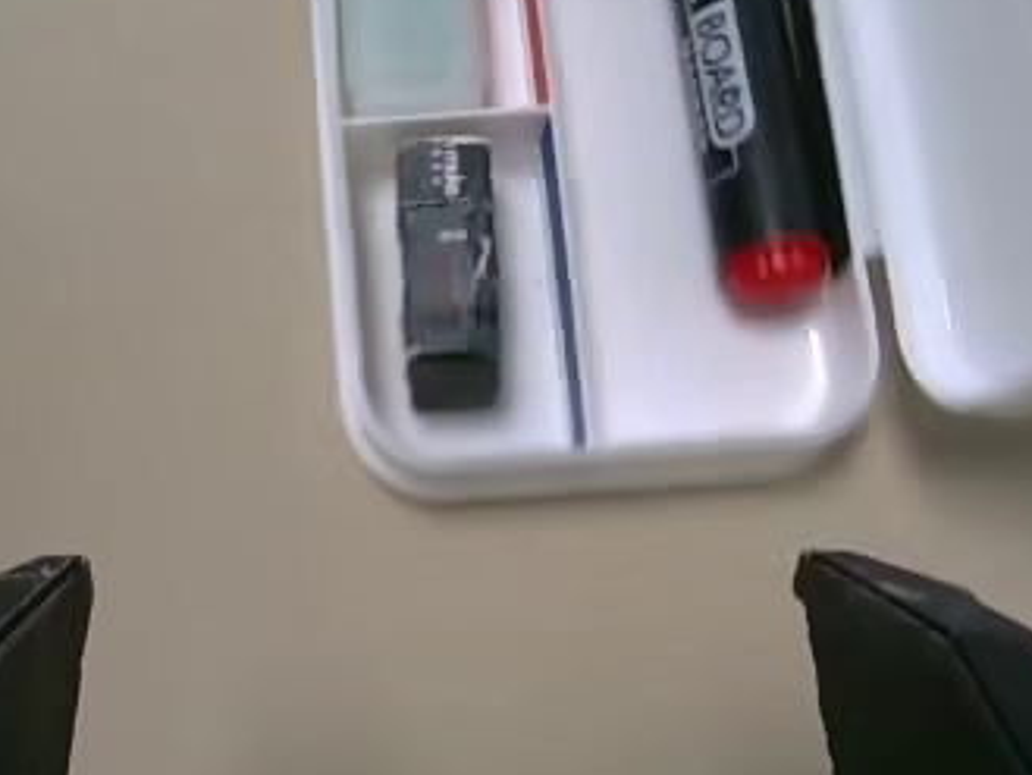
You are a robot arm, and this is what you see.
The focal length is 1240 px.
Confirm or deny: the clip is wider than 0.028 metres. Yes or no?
no
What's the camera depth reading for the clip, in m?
around 0.205 metres
